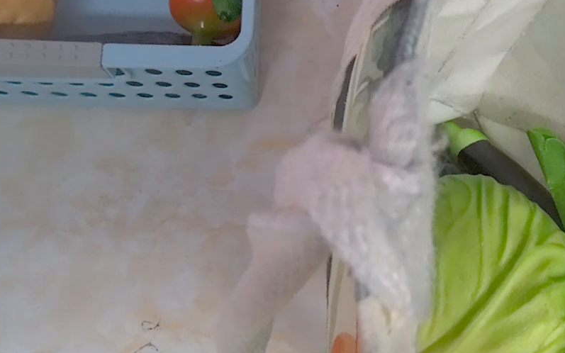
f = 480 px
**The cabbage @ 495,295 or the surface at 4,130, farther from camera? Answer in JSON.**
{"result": "surface at 4,130"}

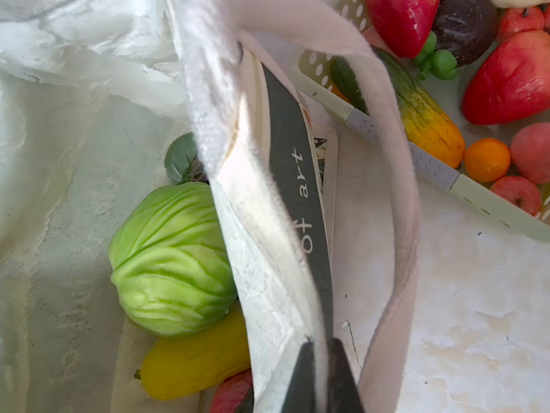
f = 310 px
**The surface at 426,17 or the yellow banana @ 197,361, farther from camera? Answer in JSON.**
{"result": "yellow banana @ 197,361"}

